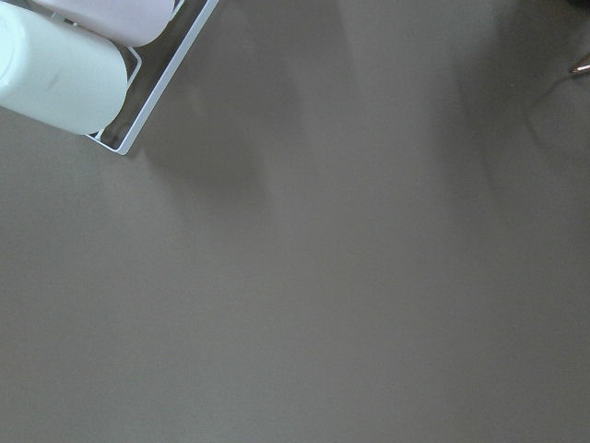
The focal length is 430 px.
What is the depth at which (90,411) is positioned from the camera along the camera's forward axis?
391 millimetres

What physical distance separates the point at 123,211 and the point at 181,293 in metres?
0.094

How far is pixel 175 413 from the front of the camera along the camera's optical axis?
384mm

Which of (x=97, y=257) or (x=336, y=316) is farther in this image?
(x=97, y=257)

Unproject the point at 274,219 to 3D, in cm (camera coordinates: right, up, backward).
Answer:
(-1.9, 0.4, -38.5)

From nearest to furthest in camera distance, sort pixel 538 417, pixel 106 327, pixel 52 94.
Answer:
pixel 52 94 < pixel 538 417 < pixel 106 327

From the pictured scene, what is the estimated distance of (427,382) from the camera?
0.364 m

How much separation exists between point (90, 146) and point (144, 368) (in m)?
0.213

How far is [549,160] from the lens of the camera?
14.35 inches

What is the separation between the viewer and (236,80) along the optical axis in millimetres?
396

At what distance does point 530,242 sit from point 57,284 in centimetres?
42.6

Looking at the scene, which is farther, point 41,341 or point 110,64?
point 41,341

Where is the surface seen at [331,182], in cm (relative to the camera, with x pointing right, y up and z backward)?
(3.2, 3.7, -38.2)

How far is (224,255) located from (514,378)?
0.269 m

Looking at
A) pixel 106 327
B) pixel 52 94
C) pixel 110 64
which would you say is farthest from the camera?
pixel 106 327

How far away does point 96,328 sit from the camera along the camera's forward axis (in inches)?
15.57

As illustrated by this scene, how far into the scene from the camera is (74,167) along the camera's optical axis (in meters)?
0.407

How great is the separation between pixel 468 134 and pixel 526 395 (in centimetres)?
22.5

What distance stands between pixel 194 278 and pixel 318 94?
0.657 feet

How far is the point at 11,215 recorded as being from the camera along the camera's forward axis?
410 millimetres

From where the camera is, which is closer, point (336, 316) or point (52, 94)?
point (52, 94)

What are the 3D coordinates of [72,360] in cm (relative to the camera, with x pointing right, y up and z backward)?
(-20.6, -12.6, -39.6)

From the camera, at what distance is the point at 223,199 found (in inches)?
15.39
